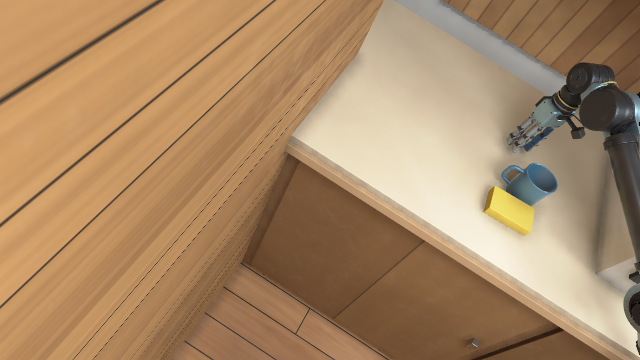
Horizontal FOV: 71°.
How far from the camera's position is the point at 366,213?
1207 millimetres

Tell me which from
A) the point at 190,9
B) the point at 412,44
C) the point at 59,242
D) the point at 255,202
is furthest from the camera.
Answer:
the point at 412,44

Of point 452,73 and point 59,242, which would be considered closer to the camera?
point 59,242

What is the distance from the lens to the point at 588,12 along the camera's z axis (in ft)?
4.631

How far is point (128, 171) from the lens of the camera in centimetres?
38.6

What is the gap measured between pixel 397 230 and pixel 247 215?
0.401 m

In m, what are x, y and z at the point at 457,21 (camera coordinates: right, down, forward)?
(0.507, -0.584, 1.661)

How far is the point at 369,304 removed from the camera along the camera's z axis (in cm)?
154.0

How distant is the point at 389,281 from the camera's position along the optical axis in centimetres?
138.3

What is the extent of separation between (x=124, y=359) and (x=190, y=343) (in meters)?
0.818

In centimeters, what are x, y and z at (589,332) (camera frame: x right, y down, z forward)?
(63.8, 36.1, 106.7)

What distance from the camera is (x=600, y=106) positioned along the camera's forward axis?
1016 mm

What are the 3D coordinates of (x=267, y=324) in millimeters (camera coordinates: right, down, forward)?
(-201, 554, 1727)

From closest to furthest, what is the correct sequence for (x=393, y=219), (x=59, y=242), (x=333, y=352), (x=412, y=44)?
1. (x=59, y=242)
2. (x=393, y=219)
3. (x=412, y=44)
4. (x=333, y=352)

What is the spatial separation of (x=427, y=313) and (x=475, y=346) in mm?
167

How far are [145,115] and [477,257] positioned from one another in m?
0.914

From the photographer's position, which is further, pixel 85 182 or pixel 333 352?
pixel 333 352

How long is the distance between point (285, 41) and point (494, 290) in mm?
907

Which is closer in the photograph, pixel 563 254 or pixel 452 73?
pixel 563 254

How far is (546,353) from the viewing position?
126.0 centimetres

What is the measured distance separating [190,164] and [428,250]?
0.823 metres

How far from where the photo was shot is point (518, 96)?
4.786 feet

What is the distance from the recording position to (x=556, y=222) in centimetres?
120.2
